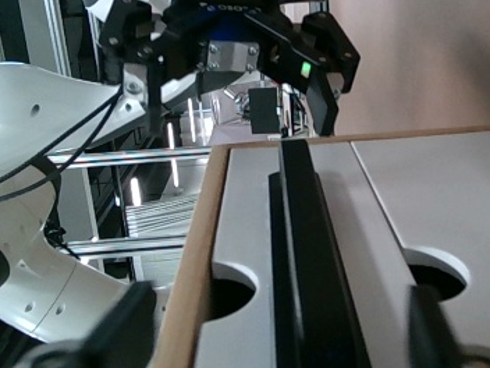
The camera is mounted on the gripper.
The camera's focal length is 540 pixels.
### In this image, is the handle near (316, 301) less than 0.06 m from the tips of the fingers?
Yes.

